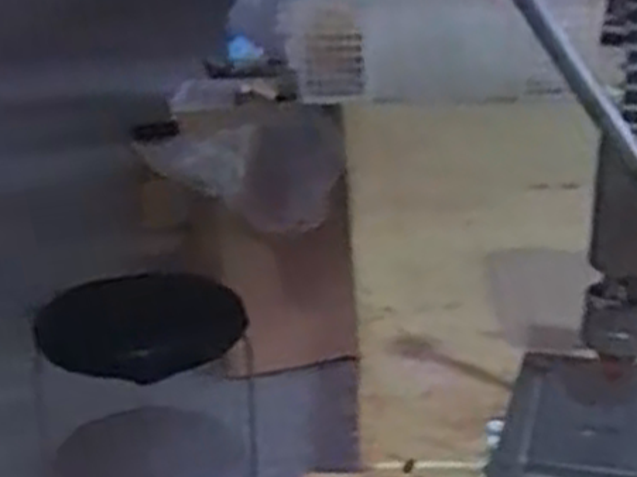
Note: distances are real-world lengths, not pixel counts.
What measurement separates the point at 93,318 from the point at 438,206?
22.91 inches

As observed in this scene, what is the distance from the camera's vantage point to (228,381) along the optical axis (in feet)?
7.577

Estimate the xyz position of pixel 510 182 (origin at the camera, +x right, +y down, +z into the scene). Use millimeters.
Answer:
(223, -64, 1254)

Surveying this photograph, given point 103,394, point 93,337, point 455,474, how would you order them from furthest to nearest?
1. point 103,394
2. point 93,337
3. point 455,474

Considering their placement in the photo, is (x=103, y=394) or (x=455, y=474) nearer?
(x=455, y=474)

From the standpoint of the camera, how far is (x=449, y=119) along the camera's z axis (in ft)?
4.896

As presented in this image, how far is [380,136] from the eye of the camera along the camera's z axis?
1.395 m

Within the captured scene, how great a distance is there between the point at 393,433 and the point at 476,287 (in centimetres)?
27.0

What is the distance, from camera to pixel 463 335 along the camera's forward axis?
2.834 feet

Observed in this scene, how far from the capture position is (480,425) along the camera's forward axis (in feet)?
2.299

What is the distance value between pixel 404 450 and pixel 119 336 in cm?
94.6

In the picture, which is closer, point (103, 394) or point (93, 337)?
point (93, 337)

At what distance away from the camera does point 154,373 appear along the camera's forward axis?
1.522 m

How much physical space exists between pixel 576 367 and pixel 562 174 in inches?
22.59

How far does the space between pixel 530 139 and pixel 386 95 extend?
1.399 feet

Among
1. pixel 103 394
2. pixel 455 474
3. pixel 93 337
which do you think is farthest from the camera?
pixel 103 394

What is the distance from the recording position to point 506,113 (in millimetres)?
1434

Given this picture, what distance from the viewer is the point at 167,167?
2525 millimetres

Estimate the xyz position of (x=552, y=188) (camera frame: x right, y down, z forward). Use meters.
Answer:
(0.267, -0.057, 1.233)

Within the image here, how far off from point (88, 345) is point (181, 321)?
0.136 m

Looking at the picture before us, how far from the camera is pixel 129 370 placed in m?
1.504

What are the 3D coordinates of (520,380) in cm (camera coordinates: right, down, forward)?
(13.7, 9.6, 72.7)
